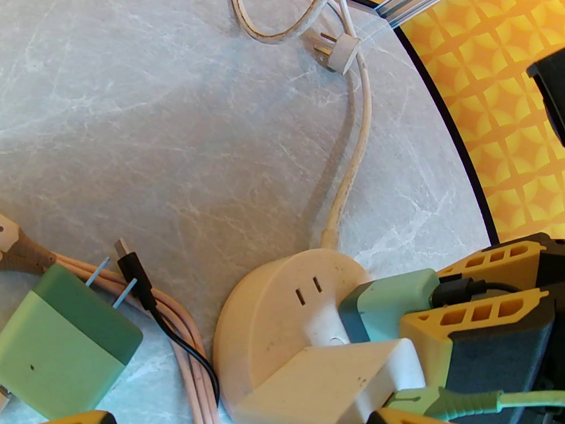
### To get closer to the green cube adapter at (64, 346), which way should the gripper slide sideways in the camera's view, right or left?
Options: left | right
left

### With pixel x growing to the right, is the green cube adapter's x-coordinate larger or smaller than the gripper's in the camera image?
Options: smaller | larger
smaller

